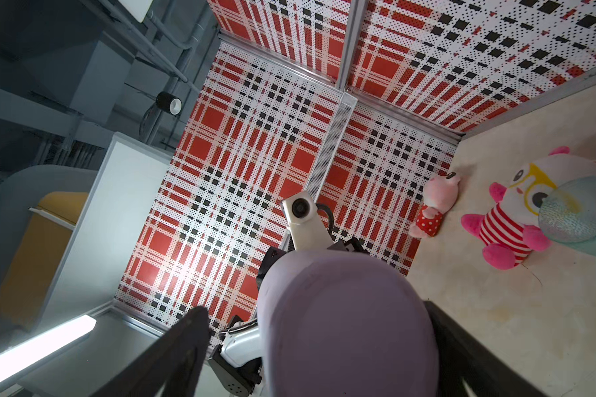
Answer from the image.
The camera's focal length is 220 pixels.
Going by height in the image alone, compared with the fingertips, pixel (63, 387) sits lower.
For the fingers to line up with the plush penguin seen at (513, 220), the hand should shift 329 mm to the right.
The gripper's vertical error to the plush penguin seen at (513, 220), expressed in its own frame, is 109 mm down.
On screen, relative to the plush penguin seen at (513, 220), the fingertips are lower.
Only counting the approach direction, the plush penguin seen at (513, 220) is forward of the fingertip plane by 248 mm.
